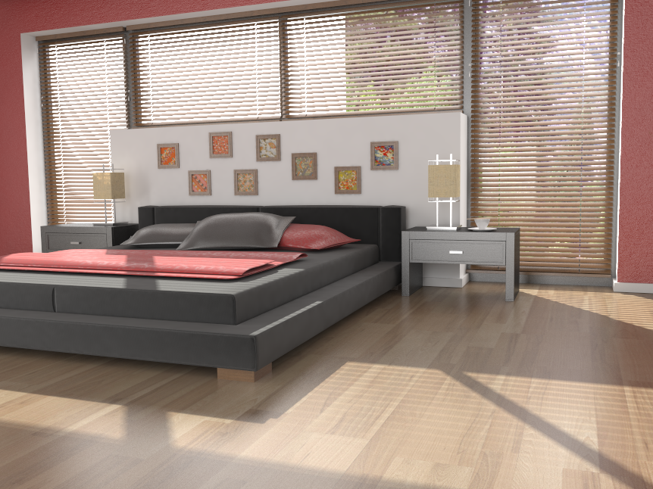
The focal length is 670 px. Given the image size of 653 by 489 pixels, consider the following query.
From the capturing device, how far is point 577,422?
2113 millimetres

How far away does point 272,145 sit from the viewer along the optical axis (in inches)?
200

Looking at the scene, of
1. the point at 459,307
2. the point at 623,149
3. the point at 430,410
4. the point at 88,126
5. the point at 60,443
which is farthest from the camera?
the point at 88,126

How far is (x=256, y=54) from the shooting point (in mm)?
5413

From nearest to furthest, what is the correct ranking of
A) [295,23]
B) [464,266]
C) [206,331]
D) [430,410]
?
[430,410]
[206,331]
[464,266]
[295,23]

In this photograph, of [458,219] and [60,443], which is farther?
[458,219]

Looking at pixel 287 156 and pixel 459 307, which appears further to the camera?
pixel 287 156

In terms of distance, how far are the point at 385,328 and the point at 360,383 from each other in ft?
3.03

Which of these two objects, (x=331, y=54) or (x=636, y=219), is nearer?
(x=636, y=219)

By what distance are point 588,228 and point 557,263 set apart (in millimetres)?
318

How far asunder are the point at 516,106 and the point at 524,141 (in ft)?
0.84

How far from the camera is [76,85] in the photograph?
598cm

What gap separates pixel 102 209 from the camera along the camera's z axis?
6.02 metres

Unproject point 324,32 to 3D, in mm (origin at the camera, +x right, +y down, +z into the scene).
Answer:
(-15, -1639, 5197)

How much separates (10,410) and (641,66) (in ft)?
13.1

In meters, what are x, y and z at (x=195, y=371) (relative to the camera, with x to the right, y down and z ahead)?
(-0.53, 0.51, 2.71)

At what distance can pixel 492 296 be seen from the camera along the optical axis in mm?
4316

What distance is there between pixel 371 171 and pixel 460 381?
2.51m

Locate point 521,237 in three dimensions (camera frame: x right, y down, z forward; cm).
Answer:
(138, -5, 479)

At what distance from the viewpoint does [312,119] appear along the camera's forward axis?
17.1 ft

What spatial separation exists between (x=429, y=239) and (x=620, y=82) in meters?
1.62

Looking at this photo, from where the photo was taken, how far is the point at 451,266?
15.4ft

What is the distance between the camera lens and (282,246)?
14.1 ft
